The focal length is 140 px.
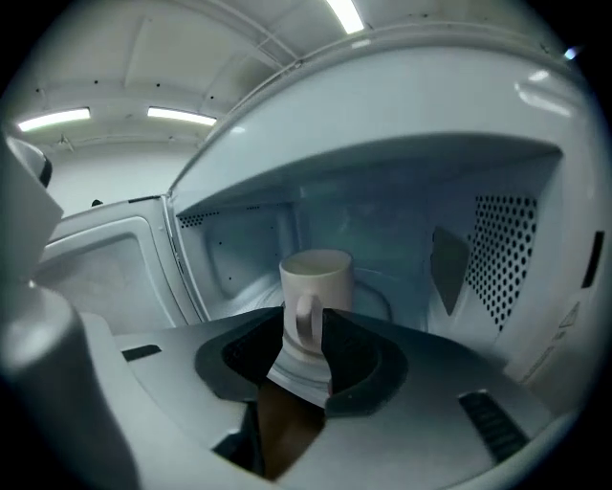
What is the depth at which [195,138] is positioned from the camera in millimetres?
2589

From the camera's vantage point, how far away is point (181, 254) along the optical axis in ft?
0.527

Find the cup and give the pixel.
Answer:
(315, 284)

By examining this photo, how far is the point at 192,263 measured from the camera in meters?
0.169

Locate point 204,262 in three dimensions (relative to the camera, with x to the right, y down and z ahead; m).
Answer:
(-0.144, 0.031, 0.184)

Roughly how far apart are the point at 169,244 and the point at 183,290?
6.6 centimetres

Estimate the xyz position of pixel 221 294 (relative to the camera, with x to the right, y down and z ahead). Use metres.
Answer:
(-0.134, 0.087, 0.209)

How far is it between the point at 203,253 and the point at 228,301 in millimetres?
95

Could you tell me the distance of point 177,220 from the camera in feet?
0.491

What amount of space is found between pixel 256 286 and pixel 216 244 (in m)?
0.119

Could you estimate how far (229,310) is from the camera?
22.0 centimetres

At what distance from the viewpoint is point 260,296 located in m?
0.267

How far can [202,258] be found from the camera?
182mm

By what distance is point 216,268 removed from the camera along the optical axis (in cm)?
20.4
